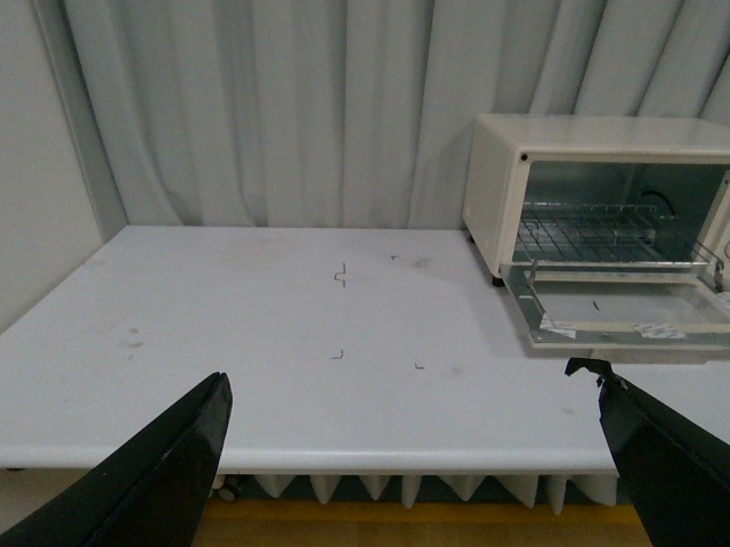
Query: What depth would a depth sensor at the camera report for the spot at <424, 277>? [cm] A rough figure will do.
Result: 66 cm
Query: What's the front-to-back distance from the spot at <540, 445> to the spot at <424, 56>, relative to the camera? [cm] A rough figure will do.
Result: 24 cm
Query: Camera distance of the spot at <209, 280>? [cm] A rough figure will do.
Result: 64 cm
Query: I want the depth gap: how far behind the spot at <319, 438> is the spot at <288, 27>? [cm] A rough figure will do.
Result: 21 cm
